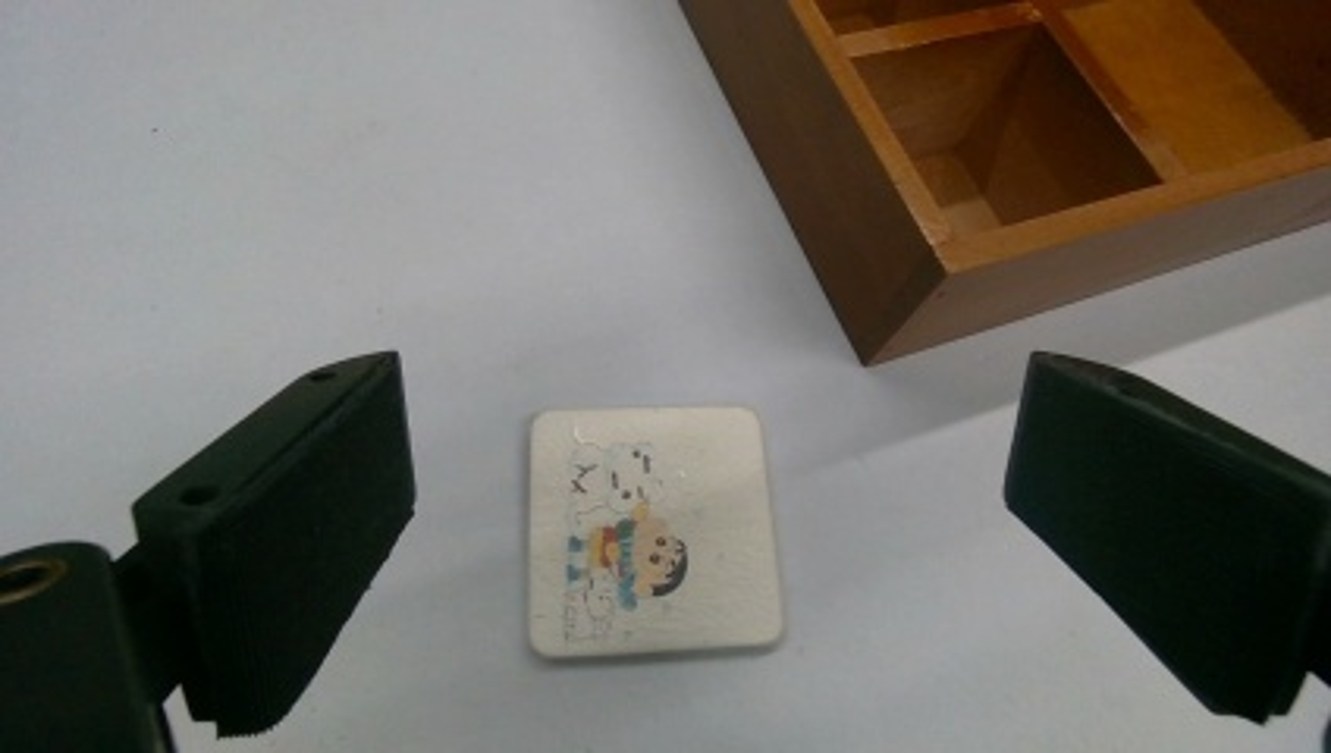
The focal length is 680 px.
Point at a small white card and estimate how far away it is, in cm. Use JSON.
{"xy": [654, 541], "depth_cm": 16.1}
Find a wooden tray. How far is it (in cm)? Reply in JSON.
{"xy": [1024, 152], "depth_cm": 19.1}
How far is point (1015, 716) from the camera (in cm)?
15.6
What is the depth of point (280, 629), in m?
0.07
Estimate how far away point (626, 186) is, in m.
0.20
